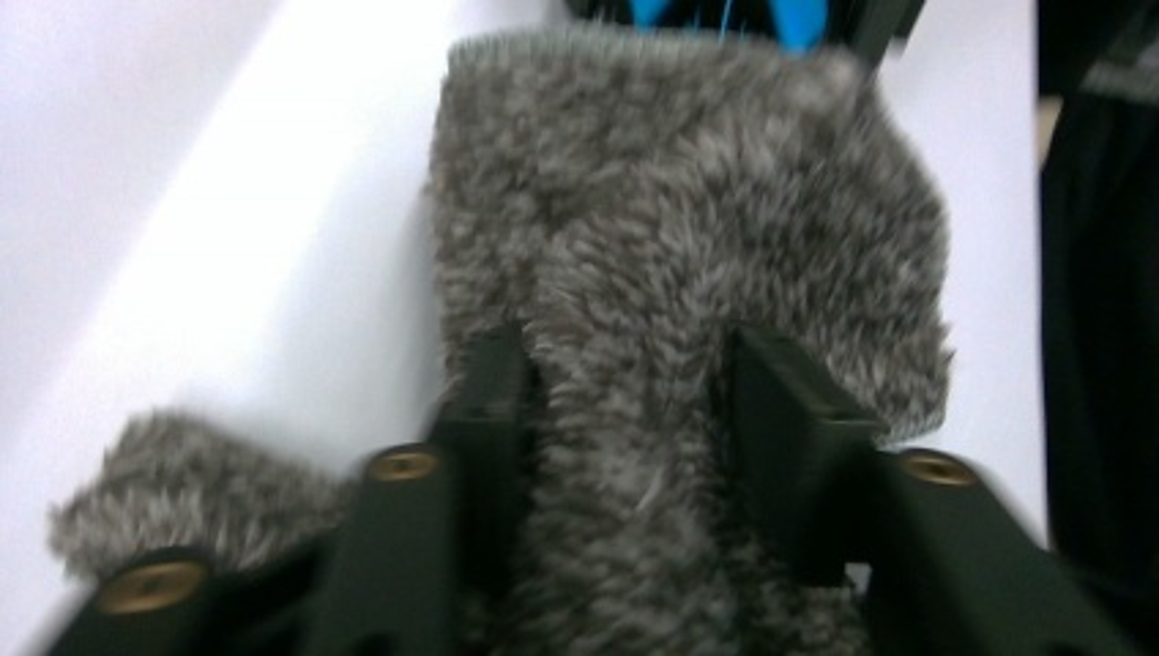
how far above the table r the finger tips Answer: 0.04 metres
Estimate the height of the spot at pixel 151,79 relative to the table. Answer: 0.00 metres
